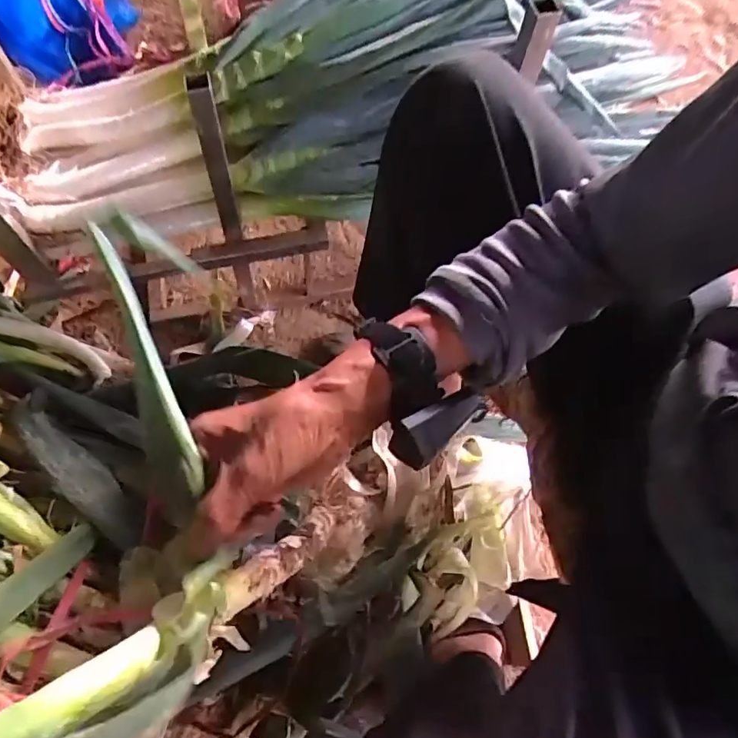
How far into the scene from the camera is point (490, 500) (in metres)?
0.735

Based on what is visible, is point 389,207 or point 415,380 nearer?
point 415,380

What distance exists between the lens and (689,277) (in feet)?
1.197

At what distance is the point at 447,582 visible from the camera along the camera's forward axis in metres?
0.679

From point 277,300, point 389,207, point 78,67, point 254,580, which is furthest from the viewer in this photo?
point 78,67

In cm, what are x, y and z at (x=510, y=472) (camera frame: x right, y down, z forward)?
(19.4, 14.5, 75.1)

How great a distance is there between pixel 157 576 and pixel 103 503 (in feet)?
0.372

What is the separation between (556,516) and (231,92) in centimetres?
62.4

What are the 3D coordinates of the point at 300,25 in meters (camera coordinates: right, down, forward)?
(-0.084, -0.403, 0.615)

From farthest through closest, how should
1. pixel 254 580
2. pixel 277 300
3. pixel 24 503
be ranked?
pixel 277 300 > pixel 24 503 > pixel 254 580

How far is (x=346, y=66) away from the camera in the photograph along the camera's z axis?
62.0 cm

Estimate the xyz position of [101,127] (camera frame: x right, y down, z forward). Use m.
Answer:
(-0.345, -0.309, 0.644)

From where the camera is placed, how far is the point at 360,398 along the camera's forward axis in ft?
1.133

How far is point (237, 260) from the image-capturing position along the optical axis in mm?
728

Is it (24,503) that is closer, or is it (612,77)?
(24,503)

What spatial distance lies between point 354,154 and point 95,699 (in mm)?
607

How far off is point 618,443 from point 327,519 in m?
0.306

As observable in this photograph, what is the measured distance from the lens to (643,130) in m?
0.727

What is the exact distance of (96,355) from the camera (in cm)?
75.4

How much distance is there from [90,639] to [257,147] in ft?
2.051

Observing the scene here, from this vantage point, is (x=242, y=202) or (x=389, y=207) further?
(x=242, y=202)

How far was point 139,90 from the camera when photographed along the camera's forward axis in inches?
26.03

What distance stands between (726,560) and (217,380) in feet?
2.168
